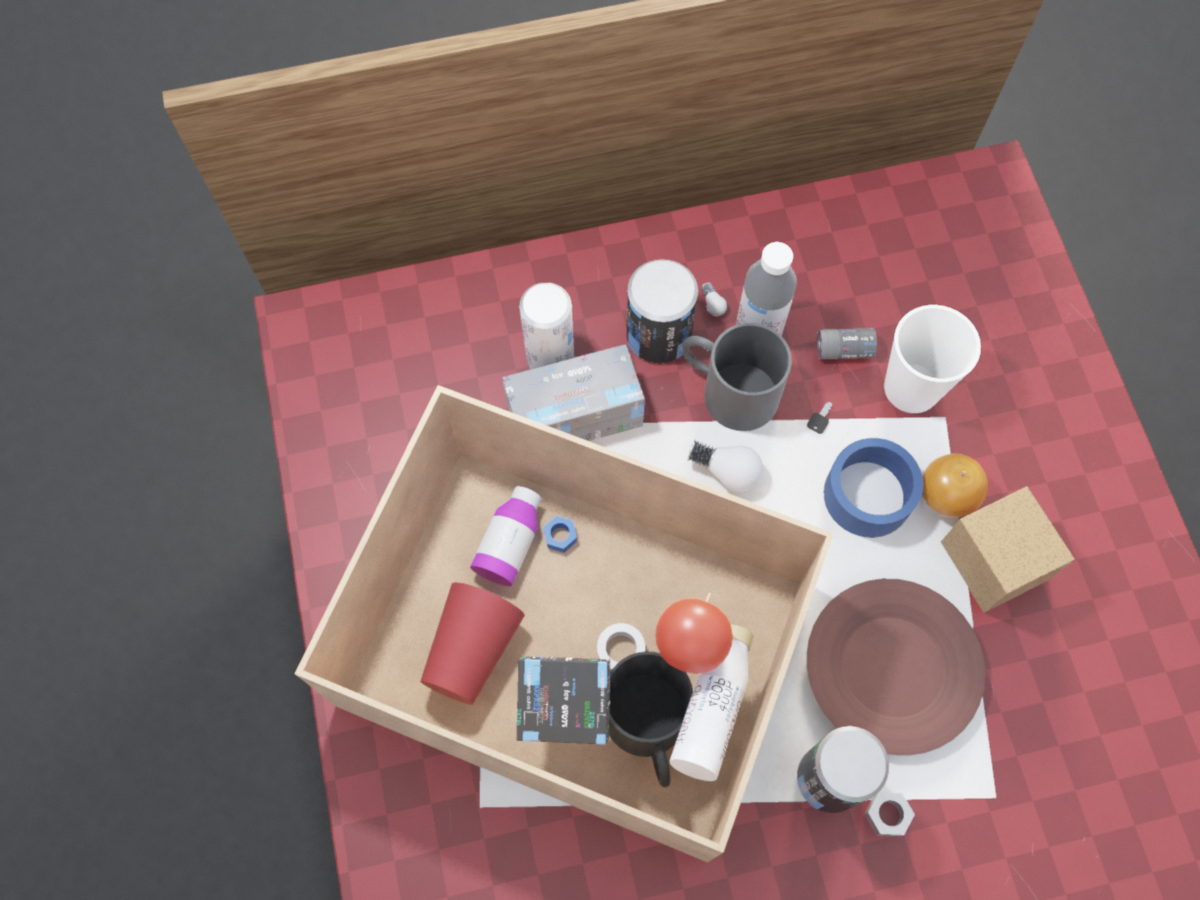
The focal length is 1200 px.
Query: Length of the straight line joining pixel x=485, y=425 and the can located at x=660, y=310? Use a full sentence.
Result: A straight line from pixel x=485, y=425 to the can located at x=660, y=310 would be 0.22 m long.
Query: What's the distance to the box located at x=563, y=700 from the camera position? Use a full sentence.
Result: Measured from the camera, the box located at x=563, y=700 is 1.08 m away.
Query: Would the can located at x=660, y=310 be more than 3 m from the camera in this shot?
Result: No.
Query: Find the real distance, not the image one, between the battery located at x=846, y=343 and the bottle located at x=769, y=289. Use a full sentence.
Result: A straight line from the battery located at x=846, y=343 to the bottle located at x=769, y=289 would be 0.14 m long.
